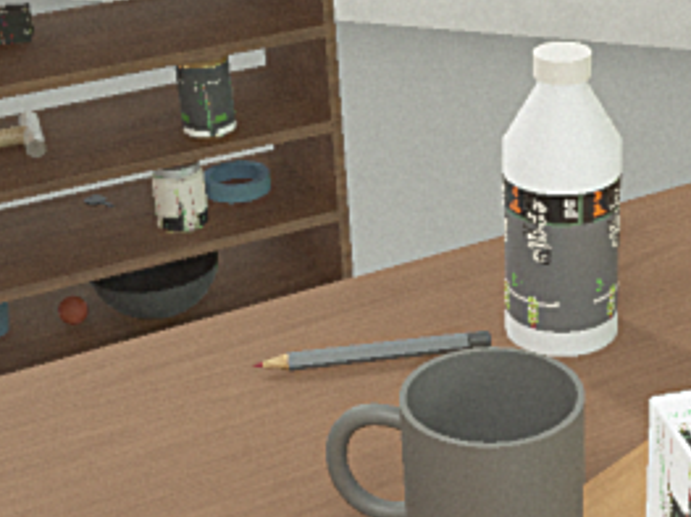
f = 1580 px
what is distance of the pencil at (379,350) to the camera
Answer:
Approximately 87.5 centimeters.
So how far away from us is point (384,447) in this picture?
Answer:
Approximately 80.4 centimeters.
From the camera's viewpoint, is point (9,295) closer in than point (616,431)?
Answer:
No.
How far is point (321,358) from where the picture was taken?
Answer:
Approximately 87.3 centimeters.
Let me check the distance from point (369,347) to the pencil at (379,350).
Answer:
Approximately 0.6 centimeters.
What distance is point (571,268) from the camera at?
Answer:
Approximately 84.6 centimeters.
